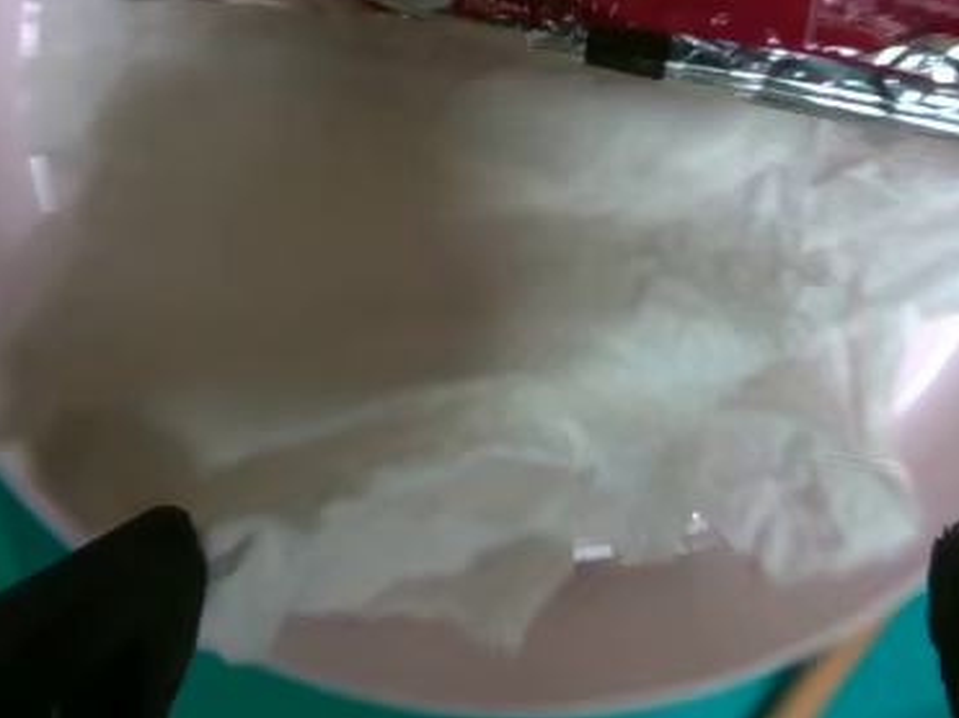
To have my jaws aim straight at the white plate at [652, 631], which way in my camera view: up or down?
For pointing at the white plate at [652, 631], the required shift in the wrist image is down.
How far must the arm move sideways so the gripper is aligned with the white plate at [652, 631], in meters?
Compared with the fingertips, the white plate at [652, 631] sits off to the side by 0.016 metres to the right.
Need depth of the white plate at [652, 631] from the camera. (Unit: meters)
In camera coordinates, the white plate at [652, 631] has a depth of 0.153 metres.
